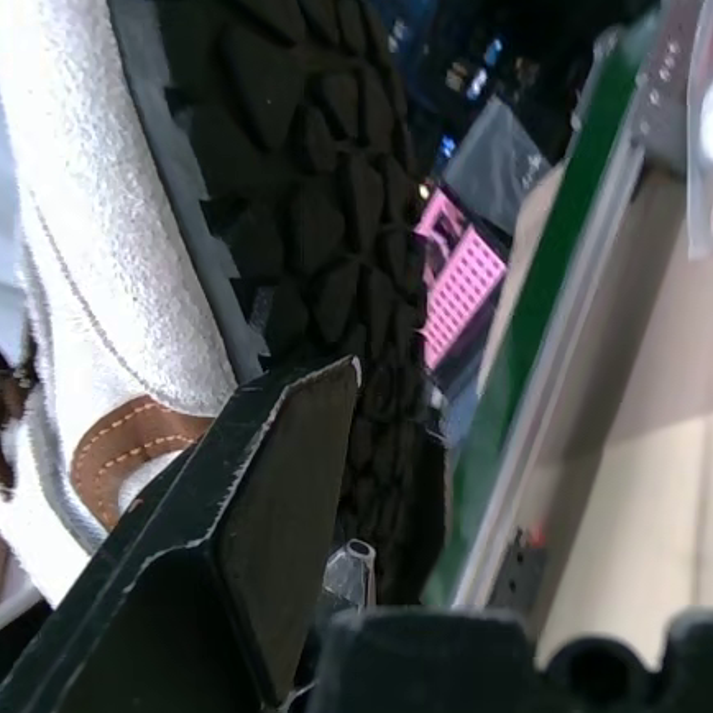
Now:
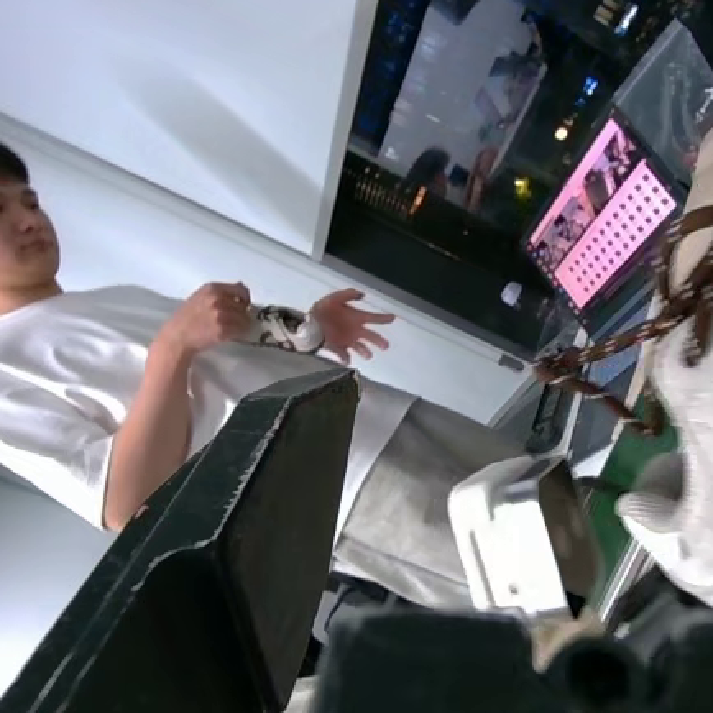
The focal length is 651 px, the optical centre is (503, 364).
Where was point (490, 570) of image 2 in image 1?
hidden
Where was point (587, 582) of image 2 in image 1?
hidden
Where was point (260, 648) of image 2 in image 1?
on the gripper
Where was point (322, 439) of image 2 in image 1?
on the gripper
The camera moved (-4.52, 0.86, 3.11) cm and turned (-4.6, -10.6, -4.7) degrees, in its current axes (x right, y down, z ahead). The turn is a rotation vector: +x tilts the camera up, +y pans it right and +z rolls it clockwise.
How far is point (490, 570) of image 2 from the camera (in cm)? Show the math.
Same point in image 1: hidden, so can't triangulate
Depth: about 18.5 cm
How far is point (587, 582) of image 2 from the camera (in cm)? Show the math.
Same point in image 1: hidden, so can't triangulate
Depth: about 19.3 cm
